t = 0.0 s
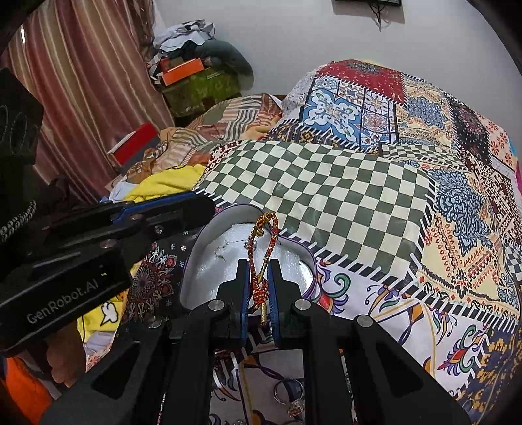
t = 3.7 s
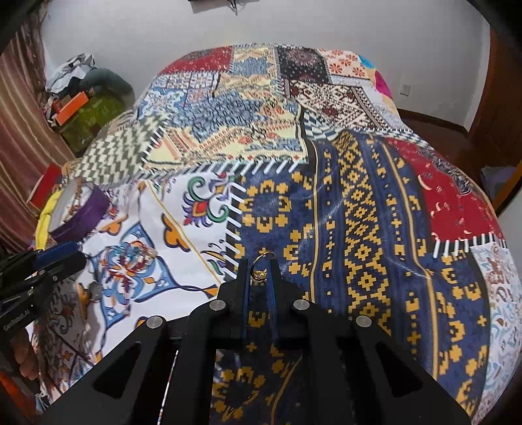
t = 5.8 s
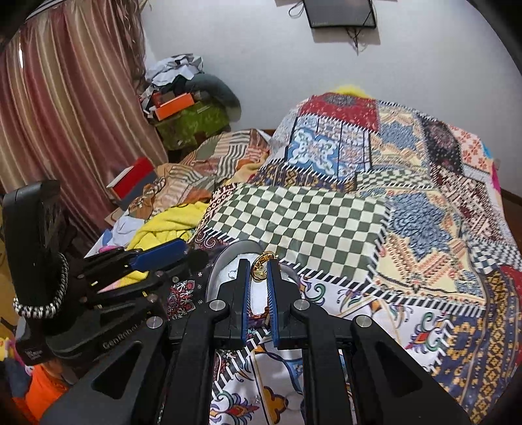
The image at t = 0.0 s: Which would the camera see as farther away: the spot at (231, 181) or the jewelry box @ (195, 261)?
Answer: The spot at (231, 181) is deeper.
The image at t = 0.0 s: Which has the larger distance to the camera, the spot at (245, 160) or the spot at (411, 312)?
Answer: The spot at (245, 160) is further.
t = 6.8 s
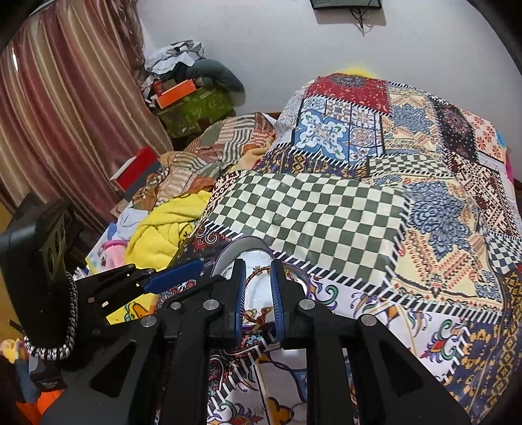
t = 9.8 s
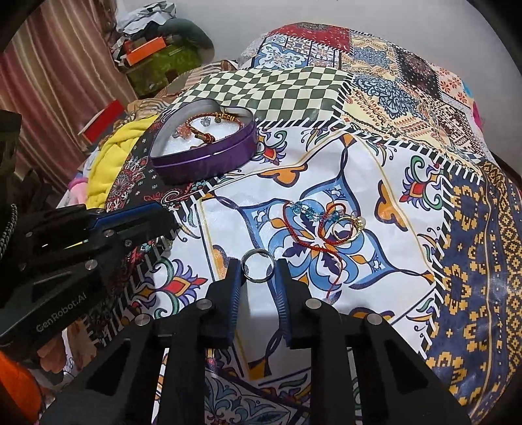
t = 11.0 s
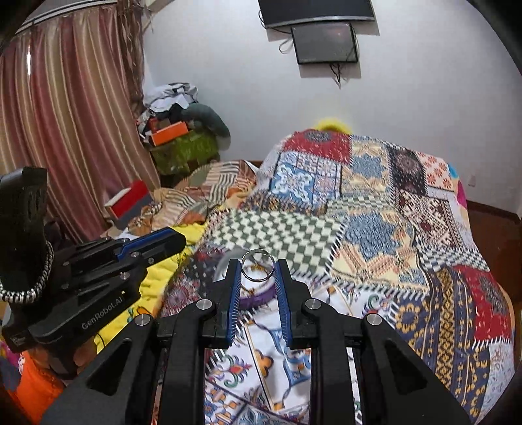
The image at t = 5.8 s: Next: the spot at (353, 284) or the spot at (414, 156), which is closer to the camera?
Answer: That would be the spot at (353, 284).
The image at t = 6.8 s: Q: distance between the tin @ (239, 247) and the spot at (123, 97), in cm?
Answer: About 171.2cm, straight-line.
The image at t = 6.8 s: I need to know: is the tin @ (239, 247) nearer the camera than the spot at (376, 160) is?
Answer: Yes
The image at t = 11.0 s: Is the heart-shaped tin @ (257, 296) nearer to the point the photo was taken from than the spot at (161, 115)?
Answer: Yes
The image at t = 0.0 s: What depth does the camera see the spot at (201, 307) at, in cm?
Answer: The spot at (201, 307) sits about 7.4cm away.
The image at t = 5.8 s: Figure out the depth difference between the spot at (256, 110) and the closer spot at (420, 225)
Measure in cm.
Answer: My estimate is 124.5cm.
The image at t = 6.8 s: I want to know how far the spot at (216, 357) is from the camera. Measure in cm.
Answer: Somewhere near 16.0cm.
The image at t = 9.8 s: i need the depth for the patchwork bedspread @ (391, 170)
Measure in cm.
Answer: The patchwork bedspread @ (391, 170) sits about 12.5cm away.
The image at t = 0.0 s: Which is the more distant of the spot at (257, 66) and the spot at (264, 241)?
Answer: That's the spot at (257, 66).
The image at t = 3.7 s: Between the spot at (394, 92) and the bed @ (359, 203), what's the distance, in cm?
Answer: About 160.3cm.
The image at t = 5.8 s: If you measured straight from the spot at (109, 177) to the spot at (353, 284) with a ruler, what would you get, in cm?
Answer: Roughly 174.4cm in a straight line.
